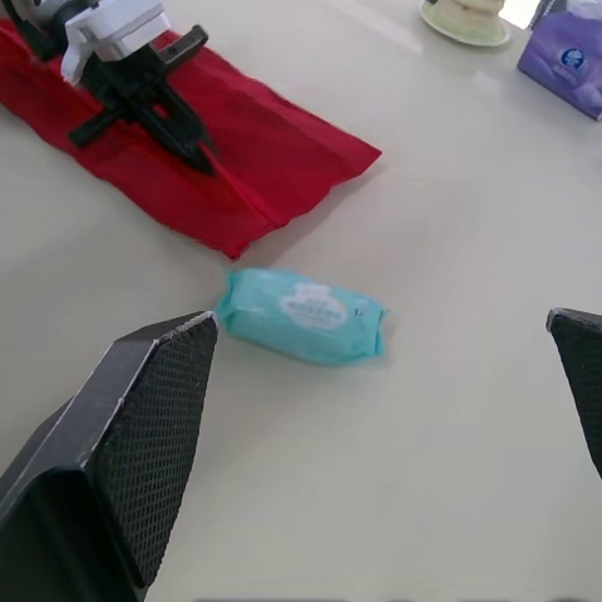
Determine the bigger item in real life: the purple tissue pack or the teal packet. purple tissue pack
Take the teal packet as the reference point: in the frame, is the red pouch up or down from it? up
What should the robot do to move the purple tissue pack at (582, 59) to where the teal packet at (317, 322) is? Give the distances along the camera's left/right, up/down and forward/back. (in centimetres) left: 28.0, down: 27.3 and back: 23.6
If the robot picked up the purple tissue pack, which horizontal direction would it need to carry it to reach the red pouch? left
